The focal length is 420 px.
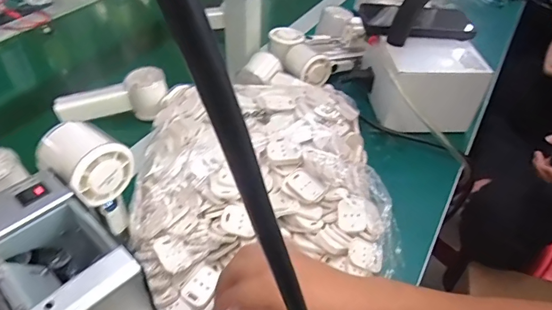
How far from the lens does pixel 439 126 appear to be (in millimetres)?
586

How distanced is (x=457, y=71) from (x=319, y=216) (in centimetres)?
26.3

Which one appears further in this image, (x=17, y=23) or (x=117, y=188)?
(x=17, y=23)

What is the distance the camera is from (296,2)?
3.851ft

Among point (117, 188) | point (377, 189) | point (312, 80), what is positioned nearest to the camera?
point (117, 188)

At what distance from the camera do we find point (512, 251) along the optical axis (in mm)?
800

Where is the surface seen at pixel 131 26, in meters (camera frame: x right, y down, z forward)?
(-0.374, -0.333, 1.078)

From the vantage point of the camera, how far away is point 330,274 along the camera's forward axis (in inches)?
13.83

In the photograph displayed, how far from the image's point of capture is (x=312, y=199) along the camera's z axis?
45.6 cm

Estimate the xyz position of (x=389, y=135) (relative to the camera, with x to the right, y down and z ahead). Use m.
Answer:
(0.157, -0.027, 0.581)

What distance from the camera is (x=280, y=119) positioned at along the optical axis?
1.710ft

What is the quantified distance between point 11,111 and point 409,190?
78.5 centimetres

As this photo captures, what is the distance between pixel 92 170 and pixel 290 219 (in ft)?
0.677

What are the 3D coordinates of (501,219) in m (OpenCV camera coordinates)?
(0.428, 0.123, 0.793)

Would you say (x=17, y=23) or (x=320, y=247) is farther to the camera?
(x=17, y=23)

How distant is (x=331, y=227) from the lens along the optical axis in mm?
445

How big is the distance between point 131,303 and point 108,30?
0.874m

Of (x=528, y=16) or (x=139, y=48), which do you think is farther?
(x=139, y=48)

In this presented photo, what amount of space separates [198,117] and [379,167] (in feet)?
0.883

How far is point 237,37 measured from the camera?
2.059ft

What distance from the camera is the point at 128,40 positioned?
107.5cm

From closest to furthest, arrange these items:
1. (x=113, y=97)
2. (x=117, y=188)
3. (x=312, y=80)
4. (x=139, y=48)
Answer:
(x=117, y=188), (x=113, y=97), (x=312, y=80), (x=139, y=48)

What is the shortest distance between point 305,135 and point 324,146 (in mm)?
29
